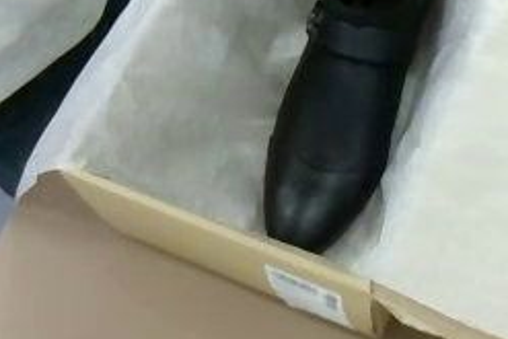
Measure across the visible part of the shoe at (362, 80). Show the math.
Real size ≈ 7.4 cm
Edge pixels: (300, 61), (400, 93)
Size in pixels = √((400 - 300)² + (93 - 61)²) = 105 px
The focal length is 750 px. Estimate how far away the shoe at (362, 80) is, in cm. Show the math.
Distance from the camera = focal length · real size / size in pixels = 750 · 7.4 / 105 = 52.9 cm
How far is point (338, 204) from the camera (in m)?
0.506
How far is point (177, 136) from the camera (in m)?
0.526
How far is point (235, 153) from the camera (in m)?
0.576
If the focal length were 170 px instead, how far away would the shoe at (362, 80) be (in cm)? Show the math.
Distance from the camera = focal length · real size / size in pixels = 170 · 7.4 / 105 = 12.0 cm
